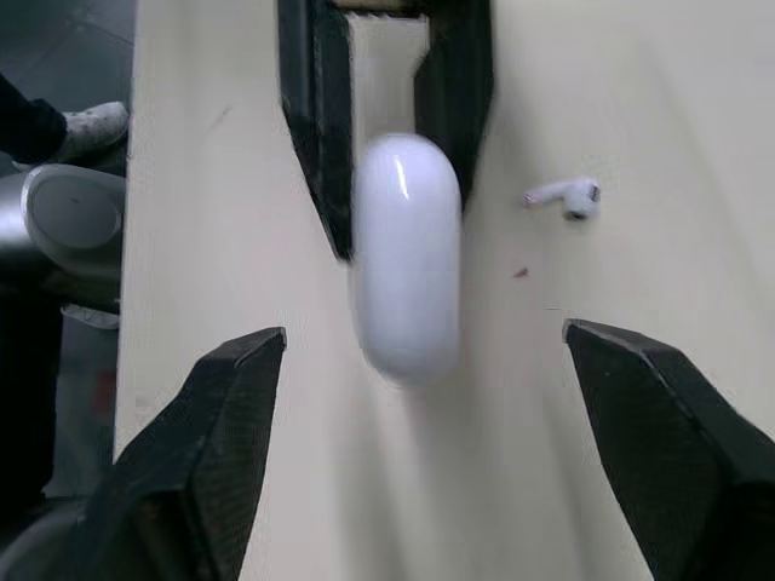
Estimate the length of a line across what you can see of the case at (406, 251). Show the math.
Actual span ≈ 5.0 cm
Edge pixels: (406, 134), (406, 380)
Span in pixels = 380 - 134 = 246 px
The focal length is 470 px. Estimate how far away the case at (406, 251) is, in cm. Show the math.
Depth = focal length * actual span / span in pixels = 470 * 5.0 / 246 = 9.6 cm
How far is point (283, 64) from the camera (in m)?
0.103
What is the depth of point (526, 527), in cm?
16.5
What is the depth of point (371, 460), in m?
0.173
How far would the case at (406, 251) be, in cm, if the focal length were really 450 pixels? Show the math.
Depth = focal length * actual span / span in pixels = 450 * 5.0 / 246 = 9.1 cm
